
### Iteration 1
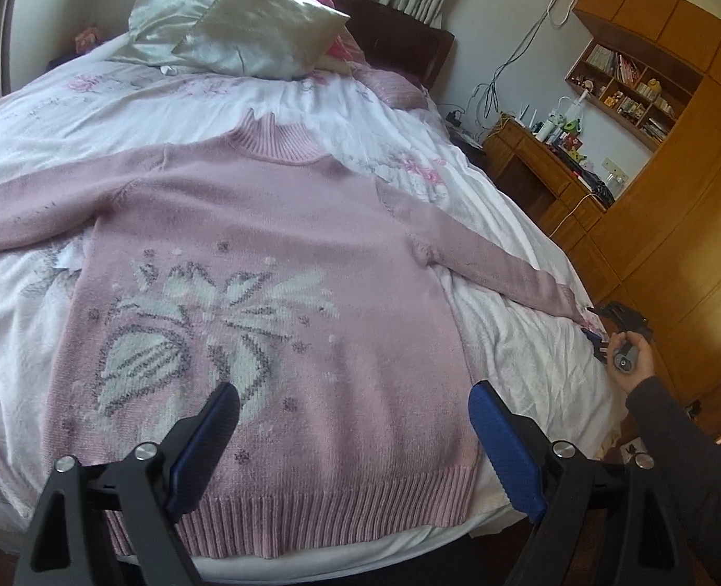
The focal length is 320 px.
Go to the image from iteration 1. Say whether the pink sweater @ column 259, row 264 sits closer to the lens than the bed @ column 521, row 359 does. yes

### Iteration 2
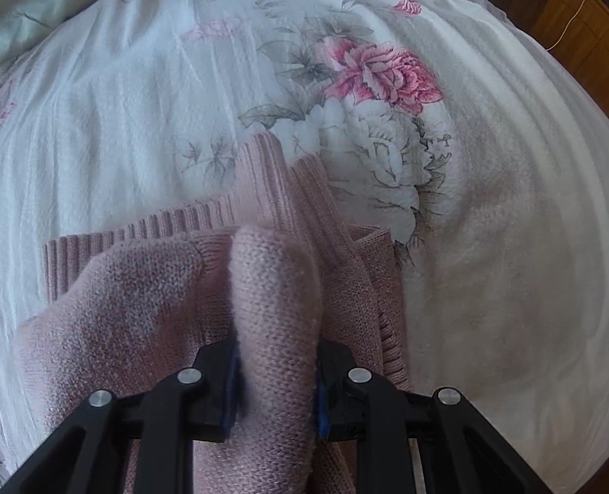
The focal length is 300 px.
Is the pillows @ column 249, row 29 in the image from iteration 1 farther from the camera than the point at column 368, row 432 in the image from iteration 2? yes
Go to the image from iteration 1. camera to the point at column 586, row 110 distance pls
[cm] 190.8 centimeters
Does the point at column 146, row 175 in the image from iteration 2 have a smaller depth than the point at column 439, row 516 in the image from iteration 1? yes
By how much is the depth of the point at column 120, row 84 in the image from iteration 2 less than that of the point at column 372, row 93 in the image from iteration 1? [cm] 79.6 centimeters
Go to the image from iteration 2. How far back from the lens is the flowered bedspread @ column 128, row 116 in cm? 21.9 centimeters
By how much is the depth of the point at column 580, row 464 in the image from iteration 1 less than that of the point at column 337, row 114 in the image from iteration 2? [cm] 16.0 centimeters
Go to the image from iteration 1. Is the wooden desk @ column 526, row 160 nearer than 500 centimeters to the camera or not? yes
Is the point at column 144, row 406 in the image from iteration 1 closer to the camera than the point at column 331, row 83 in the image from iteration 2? yes
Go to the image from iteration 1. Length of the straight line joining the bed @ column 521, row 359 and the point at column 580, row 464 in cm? 41.6 centimeters
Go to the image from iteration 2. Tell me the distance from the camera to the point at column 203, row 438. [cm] 6.6 centimeters
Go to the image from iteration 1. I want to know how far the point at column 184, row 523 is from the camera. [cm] 18.0 centimeters
